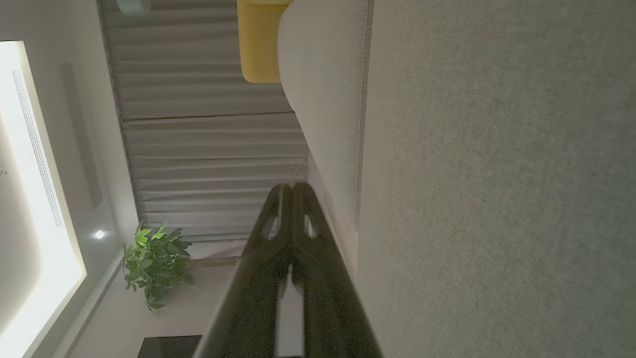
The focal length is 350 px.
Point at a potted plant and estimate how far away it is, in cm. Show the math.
Location: (156, 261)
Endpoints: (125, 287), (182, 238)
Size in the image = √((182 − 125)² + (287 − 238)²) = 75 px
Actual size ≈ 72.2 cm
Depth = focal length × actual size / size in the image = 350 × 72.2 / 75 = 336.9 cm
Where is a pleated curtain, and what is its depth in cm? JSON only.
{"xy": [203, 117], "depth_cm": 388.9}
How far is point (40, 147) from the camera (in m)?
2.721
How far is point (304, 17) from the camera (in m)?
0.978
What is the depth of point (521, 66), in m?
0.149
